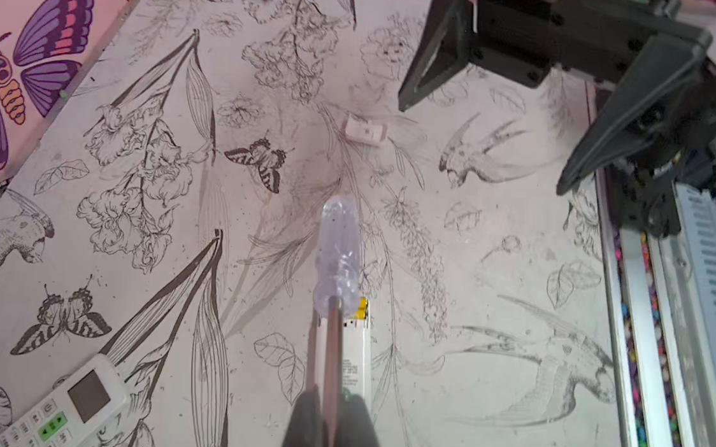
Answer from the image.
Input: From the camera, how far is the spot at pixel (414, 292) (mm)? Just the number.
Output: 474
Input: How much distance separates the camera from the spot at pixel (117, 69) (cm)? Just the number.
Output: 59.0
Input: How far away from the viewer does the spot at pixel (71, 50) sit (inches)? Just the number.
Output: 23.3
